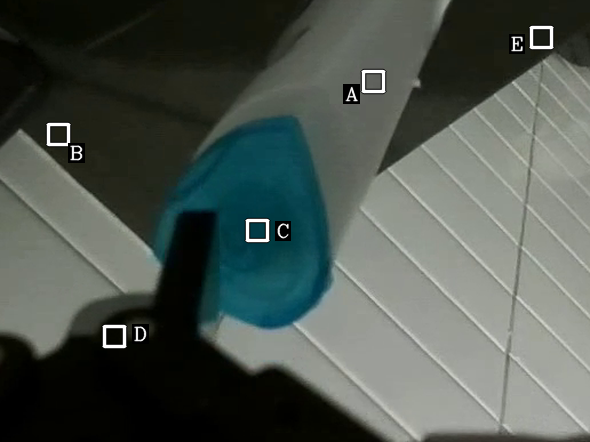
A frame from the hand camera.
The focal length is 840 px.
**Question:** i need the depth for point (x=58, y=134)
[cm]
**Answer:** 46.9 centimetres.

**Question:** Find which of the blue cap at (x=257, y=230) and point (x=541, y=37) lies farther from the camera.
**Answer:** Point (x=541, y=37).

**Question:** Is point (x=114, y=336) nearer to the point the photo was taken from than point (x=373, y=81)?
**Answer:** Yes.

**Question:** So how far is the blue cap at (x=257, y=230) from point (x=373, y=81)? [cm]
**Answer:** 6.5 centimetres.

